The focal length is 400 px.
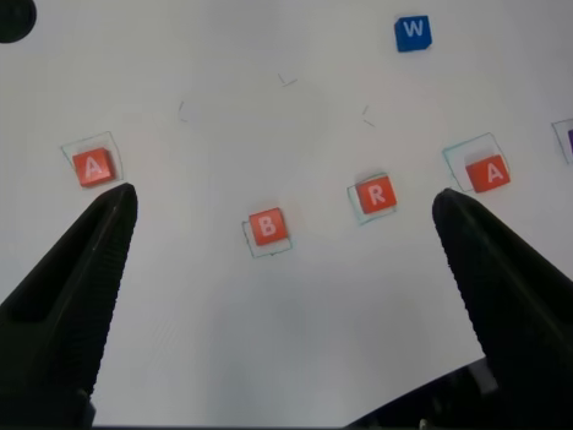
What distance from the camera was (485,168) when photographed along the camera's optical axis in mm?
403

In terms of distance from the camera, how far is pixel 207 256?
1.226 feet

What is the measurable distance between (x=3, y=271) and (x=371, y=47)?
422 mm

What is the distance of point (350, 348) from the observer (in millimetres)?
387

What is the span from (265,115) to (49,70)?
21.6cm

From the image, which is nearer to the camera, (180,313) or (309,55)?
(180,313)

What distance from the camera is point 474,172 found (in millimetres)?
405

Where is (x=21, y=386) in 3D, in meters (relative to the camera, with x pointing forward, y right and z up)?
(0.061, -0.044, -0.028)

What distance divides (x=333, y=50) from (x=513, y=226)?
0.254 m

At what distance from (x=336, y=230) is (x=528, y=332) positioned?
308mm

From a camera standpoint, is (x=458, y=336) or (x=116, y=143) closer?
(x=116, y=143)

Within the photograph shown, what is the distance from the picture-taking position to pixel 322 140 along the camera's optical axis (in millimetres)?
397

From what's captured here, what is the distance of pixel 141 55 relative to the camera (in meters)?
0.377

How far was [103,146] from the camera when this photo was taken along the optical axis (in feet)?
1.204

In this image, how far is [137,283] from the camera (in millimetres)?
363

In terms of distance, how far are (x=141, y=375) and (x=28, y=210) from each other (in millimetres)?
189

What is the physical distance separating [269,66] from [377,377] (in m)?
0.322

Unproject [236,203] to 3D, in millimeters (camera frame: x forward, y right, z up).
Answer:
(381, -49, 11)

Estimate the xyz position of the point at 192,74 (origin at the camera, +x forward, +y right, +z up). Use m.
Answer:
(0.383, -0.093, 0.139)

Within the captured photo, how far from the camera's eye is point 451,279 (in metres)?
0.406
